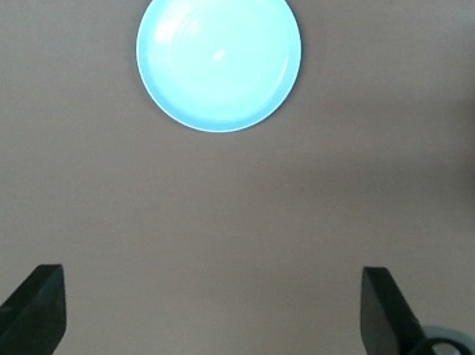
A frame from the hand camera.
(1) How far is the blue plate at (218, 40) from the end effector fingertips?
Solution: 44 cm
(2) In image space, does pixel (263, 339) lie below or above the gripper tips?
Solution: below
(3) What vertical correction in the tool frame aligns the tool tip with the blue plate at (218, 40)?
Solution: up 10 cm
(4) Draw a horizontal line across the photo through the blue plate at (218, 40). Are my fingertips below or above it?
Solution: below
